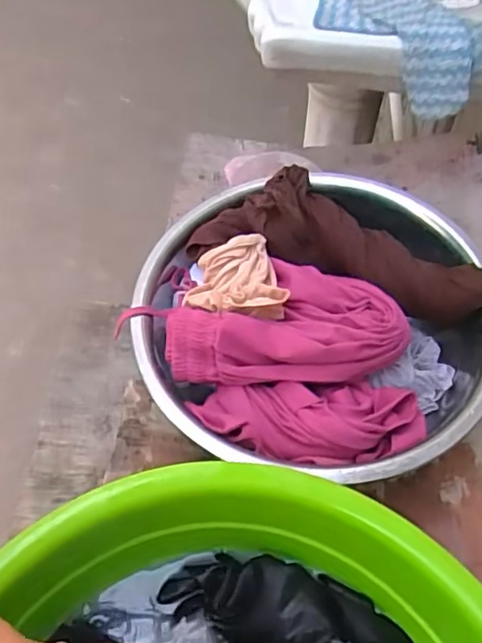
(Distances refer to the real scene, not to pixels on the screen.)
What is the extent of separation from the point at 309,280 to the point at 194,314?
5.09 inches

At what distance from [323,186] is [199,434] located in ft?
1.066

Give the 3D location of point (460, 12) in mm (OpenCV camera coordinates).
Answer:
(234, -331, 627)

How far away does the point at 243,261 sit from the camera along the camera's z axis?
0.585 m

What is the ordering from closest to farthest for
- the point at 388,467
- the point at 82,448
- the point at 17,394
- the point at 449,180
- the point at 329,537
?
the point at 329,537 → the point at 388,467 → the point at 82,448 → the point at 449,180 → the point at 17,394

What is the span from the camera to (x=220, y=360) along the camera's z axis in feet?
1.793

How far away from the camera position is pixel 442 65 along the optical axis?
59.9cm

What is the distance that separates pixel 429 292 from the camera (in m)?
0.595

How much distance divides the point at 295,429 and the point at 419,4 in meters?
0.472

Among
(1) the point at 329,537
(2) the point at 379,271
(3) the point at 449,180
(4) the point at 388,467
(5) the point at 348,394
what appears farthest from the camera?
(3) the point at 449,180

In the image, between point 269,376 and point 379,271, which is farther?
point 379,271

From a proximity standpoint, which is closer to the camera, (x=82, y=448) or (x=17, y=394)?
(x=82, y=448)

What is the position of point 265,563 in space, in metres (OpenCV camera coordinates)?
(0.019, 0.186, 0.461)

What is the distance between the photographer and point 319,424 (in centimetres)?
53.5

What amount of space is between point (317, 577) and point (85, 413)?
385 millimetres

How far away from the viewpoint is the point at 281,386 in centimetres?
56.2

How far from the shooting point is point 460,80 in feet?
1.997

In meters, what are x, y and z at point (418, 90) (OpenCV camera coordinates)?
(0.187, -0.244, 0.619)

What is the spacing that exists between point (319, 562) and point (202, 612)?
9.7 cm

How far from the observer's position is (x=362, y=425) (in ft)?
1.731

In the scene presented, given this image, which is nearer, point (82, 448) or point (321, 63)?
point (321, 63)

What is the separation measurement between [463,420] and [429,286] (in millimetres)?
145

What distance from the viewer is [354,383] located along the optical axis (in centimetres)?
57.9
